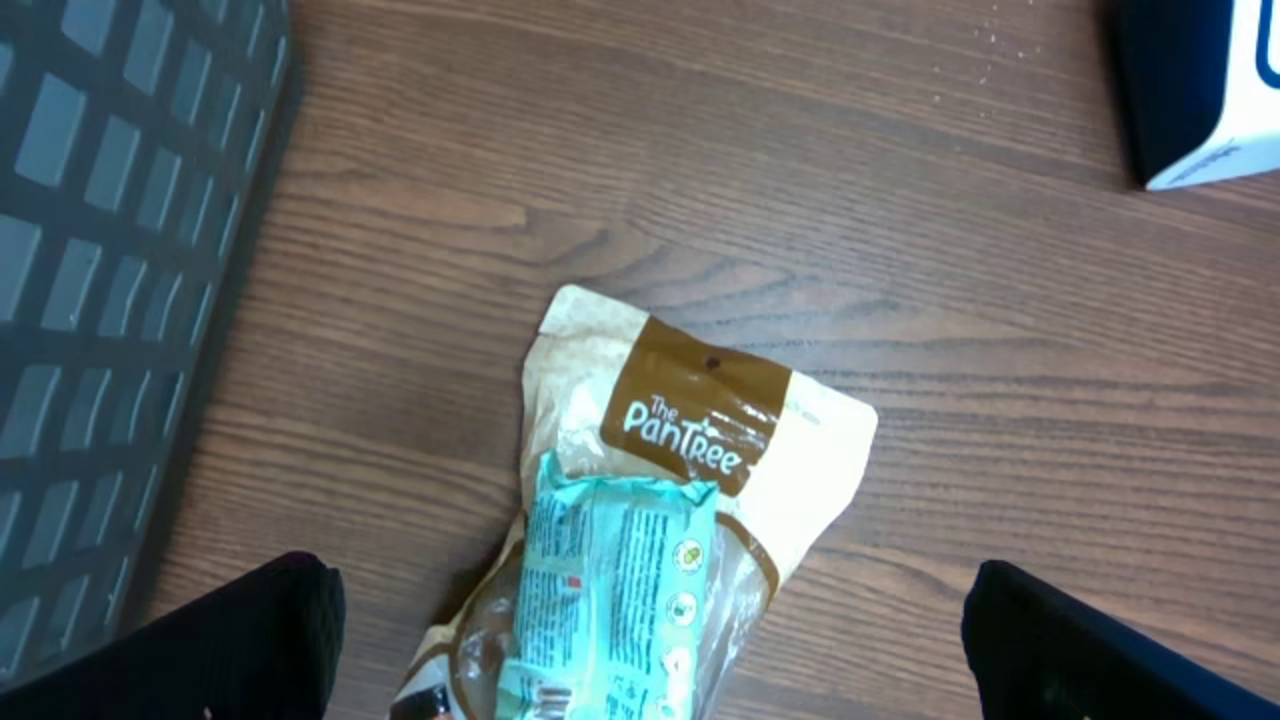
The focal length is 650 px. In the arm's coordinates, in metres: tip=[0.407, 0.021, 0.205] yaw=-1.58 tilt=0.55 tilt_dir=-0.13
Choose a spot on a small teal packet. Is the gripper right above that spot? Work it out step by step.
Small teal packet: at (603, 659)
Where the gripper would land: (606, 486)
Error right in the image ≈ 0.000 m
Error up in the image ≈ -0.067 m
Image right, in the arm's axes = (cos(yaw), sin(yaw)) = (cos(-1.58), sin(-1.58)) = (-0.009, -1.000)
Image up, in the arm's axes = (-sin(yaw), cos(yaw)) = (1.000, -0.009)
Move = error right × image right + error up × image up = 0.000 × (-0.009, -1.000) + (-0.067) × (1.000, -0.009) = (-0.067, 0.001) m
Goal = tip + move = (0.407, 0.021) + (-0.067, 0.001) = (0.340, 0.022) m
Length of the move = √((-0.067)² + 0.001²) = 0.067 m
Lined up (within 0.02 m)? 0.067 ≥ 0.02, so no
